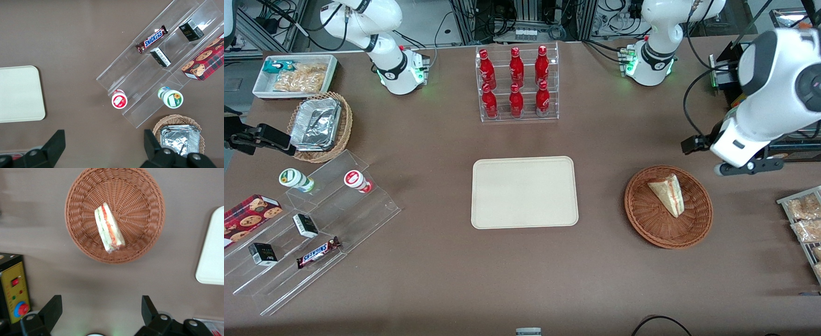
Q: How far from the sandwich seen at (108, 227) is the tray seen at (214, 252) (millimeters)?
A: 368 mm
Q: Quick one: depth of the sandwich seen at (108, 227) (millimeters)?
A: 375 mm
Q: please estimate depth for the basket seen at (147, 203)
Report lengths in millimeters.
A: 420 mm
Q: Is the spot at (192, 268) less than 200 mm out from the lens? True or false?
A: False
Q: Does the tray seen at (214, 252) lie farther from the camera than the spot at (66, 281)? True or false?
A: False
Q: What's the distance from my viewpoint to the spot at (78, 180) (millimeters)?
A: 374 mm
